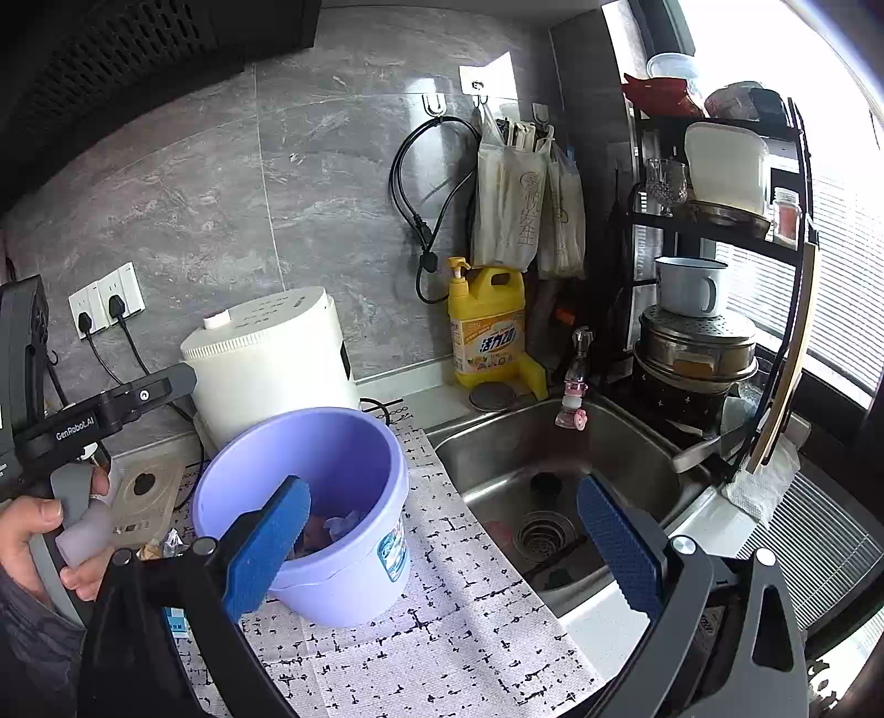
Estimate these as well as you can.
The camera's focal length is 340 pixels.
Would the left-right distance between the cream air fryer and the yellow detergent bottle at pixel (486, 310) start shrinking if the cream air fryer rolled toward the left of the picture?
Answer: No
If the gripper traveled in a straight line from the camera to each object, which trip would be longer, the cream air fryer or the yellow detergent bottle at pixel (486, 310)?
Answer: The yellow detergent bottle
If this photo were rotated 90 degrees clockwise, would the cream air fryer end up nearer the bottom or top?
Answer: Top
When painting this scene from back to front, would the cream air fryer be painted after the yellow detergent bottle at pixel (486, 310)?
Answer: Yes
